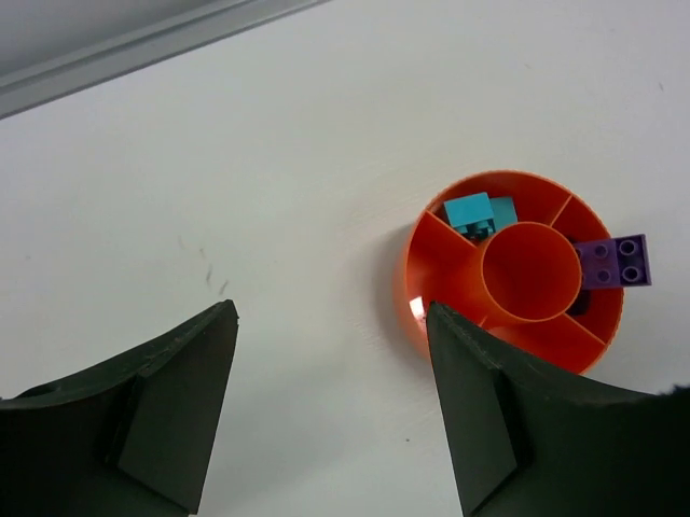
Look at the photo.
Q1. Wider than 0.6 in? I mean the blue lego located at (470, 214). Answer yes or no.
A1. Yes.

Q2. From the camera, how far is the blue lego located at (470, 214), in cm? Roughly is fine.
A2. Close to 29 cm.

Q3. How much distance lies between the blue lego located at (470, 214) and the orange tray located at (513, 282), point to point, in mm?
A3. Approximately 85 mm.

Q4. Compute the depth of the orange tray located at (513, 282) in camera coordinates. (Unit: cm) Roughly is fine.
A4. I'd say 34 cm.

